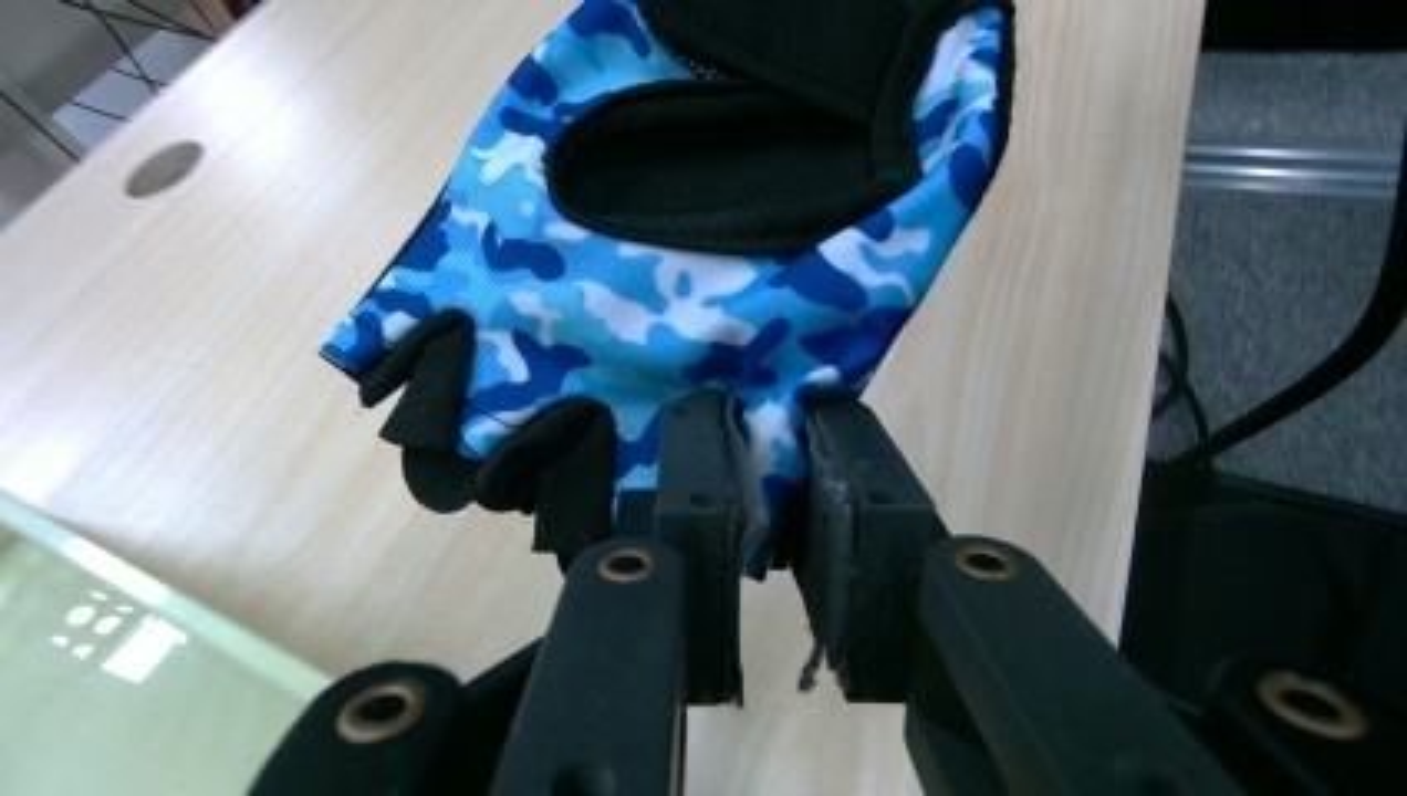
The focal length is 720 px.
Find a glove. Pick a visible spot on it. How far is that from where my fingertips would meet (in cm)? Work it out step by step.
Where the fingertips would meet: pixel (765, 446), depth ≈ 11.4 cm
Glove: pixel (685, 237), depth ≈ 9.7 cm
Ahead = object depth - fingertip depth = 9.7 - 11.4 = -1.7 cm
Right of the fingertips ≈ -1.2 cm
Down from the fingertips ≈ -2.9 cm
Total distance = √(ahead² + right² + down²) = √((-1.7)² + (-1.2)² + (-2.9)²) = 3.6 cm
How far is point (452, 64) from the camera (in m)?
0.41
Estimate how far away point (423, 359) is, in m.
0.10
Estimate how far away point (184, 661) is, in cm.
23.2
